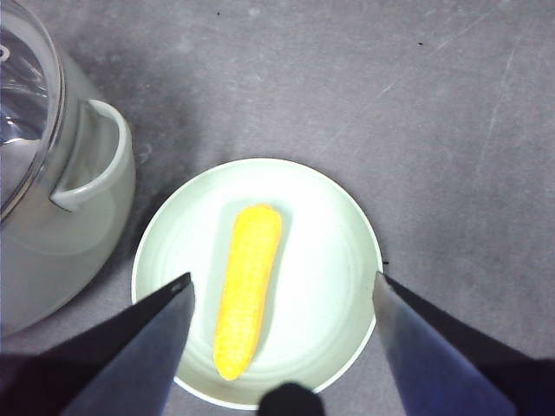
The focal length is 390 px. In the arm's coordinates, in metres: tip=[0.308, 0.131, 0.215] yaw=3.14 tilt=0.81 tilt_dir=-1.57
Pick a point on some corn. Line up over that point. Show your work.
Corn: pixel (257, 229)
Where the gripper would land: (282, 343)
Error right in the picture ~ -0.022 m
Error up in the picture ~ 0.082 m
Picture right, in the arm's axes = (cos(yaw), sin(yaw)) = (cos(3.14), sin(3.14)) = (-1.000, 0.002)
Picture up, in the arm's axes = (-sin(yaw), cos(yaw)) = (-0.002, -1.000)
Move = error right * picture right + error up * picture up = -0.022 * (-1.000, 0.002) + 0.082 * (-0.002, -1.000) = (0.022, -0.082) m
New position = tip + move = (0.308, 0.131) + (0.022, -0.082) = (0.330, 0.049) m
Length of the move = sqrt(0.022**2 + (-0.082)**2) = 0.085 m
Lined up before the move (within 0.02 m)? 0.085 >= 0.02, so no
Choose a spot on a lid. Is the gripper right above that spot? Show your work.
Lid: pixel (29, 65)
Where the gripper would land: (282, 343)
Error right in the picture ~ -0.199 m
Error up in the picture ~ 0.193 m
Picture right, in the arm's axes = (cos(yaw), sin(yaw)) = (cos(3.14), sin(3.14)) = (-1.000, 0.002)
Picture up, in the arm's axes = (-sin(yaw), cos(yaw)) = (-0.002, -1.000)
Move = error right * picture right + error up * picture up = -0.199 * (-1.000, 0.002) + 0.193 * (-0.002, -1.000) = (0.199, -0.193) m
New position = tip + move = (0.308, 0.131) + (0.199, -0.193) = (0.507, -0.062) m
Length of the move = sqrt(0.199**2 + (-0.193)**2) = 0.277 m
Lined up (within 0.02 m)? 0.277 >= 0.02, so no
